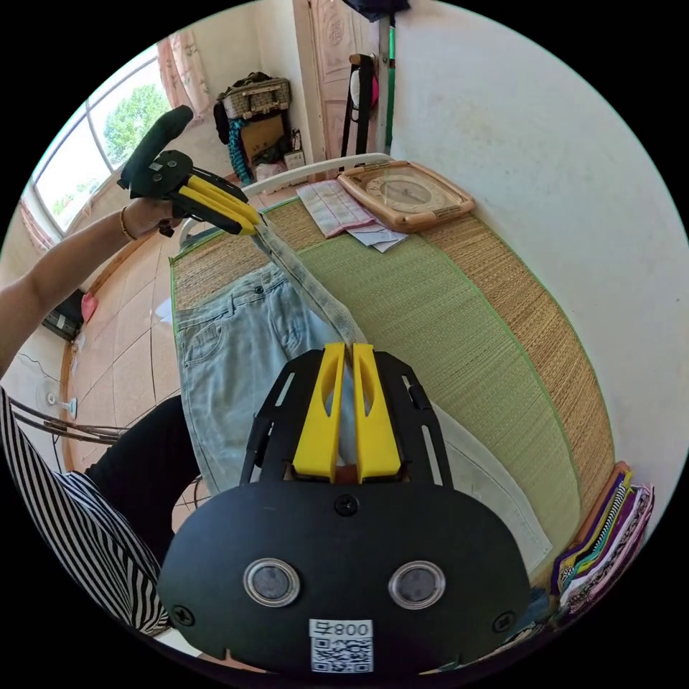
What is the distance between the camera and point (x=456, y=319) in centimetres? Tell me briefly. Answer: Roughly 40.6 cm from the viewpoint.
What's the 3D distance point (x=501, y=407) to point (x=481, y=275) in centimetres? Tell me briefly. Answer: Best guess: 34.1 cm.
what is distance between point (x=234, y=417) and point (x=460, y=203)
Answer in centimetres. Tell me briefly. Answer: I'd say 81.9 cm.
